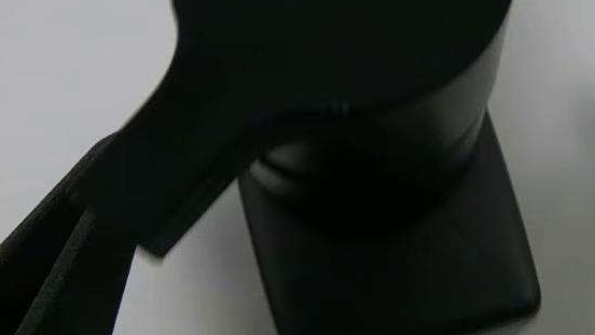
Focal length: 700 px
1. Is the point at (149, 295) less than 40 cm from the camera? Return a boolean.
true
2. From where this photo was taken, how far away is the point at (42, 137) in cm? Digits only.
24.0
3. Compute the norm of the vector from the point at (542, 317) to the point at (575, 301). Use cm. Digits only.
1.1
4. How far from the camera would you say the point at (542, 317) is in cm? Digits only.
20.1
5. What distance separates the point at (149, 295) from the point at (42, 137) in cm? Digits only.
6.7
